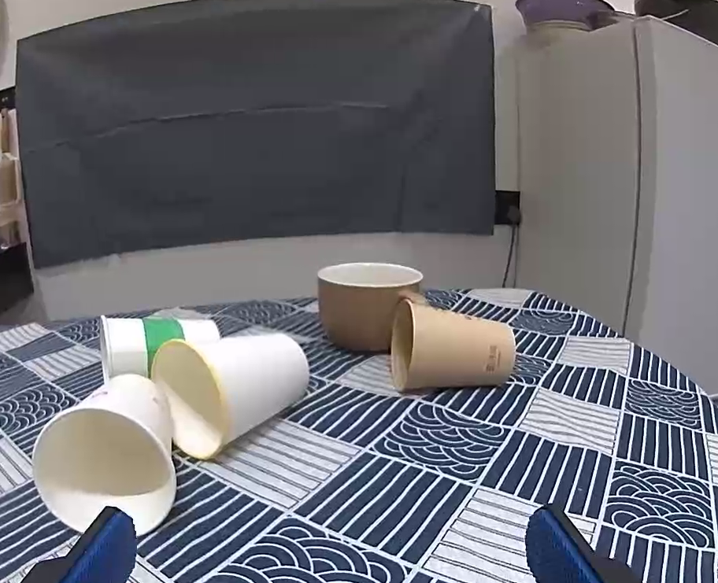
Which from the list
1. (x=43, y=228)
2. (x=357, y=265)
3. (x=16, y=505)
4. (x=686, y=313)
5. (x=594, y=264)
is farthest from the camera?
(x=43, y=228)

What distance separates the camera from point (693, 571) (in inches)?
6.77

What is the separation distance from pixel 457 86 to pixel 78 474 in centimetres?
116.3

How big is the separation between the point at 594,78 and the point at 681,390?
0.715 metres

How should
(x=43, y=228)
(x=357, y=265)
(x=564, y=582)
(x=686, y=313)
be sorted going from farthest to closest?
1. (x=43, y=228)
2. (x=686, y=313)
3. (x=357, y=265)
4. (x=564, y=582)

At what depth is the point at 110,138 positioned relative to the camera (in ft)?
3.302

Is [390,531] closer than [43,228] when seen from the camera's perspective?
Yes

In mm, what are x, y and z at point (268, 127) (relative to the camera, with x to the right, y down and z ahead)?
(-200, -385, 1068)

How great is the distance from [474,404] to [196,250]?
0.908m

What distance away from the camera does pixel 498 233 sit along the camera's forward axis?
1227 millimetres

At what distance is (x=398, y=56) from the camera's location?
42.41 inches

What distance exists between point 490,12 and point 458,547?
1266mm

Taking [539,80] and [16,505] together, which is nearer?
[16,505]

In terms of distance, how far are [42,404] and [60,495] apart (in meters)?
0.186

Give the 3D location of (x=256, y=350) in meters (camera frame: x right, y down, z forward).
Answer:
(-0.067, 0.038, 0.308)

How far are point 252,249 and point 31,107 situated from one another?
695mm

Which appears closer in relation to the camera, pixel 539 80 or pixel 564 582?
pixel 564 582

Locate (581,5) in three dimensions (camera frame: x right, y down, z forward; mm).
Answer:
(475, -628, 826)

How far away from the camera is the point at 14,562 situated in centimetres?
17.2

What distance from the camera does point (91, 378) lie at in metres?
0.396

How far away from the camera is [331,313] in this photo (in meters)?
0.447

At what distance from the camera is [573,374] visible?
0.406 meters

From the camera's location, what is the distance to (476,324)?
36.8 cm
